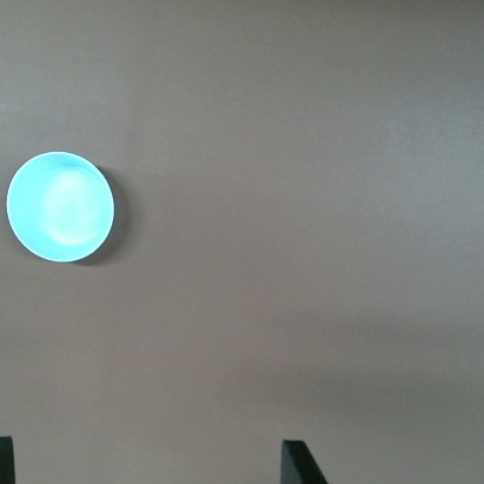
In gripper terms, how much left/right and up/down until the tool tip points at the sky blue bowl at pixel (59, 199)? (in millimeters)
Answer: 129 to the left, 115 up
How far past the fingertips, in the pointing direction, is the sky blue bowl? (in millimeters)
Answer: 387
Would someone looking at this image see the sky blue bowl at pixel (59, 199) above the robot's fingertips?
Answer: yes
